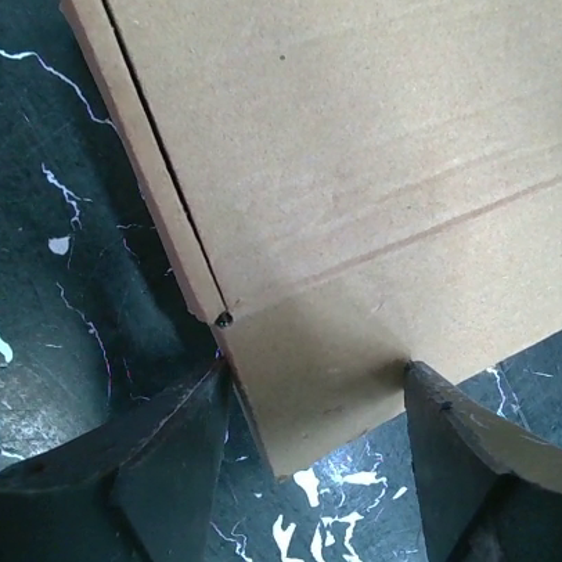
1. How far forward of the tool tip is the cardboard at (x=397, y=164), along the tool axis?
About 30 millimetres.
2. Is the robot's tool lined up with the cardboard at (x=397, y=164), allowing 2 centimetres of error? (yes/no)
no
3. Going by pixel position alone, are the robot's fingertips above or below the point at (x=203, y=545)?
Above.
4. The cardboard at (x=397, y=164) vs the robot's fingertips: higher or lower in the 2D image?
Higher.
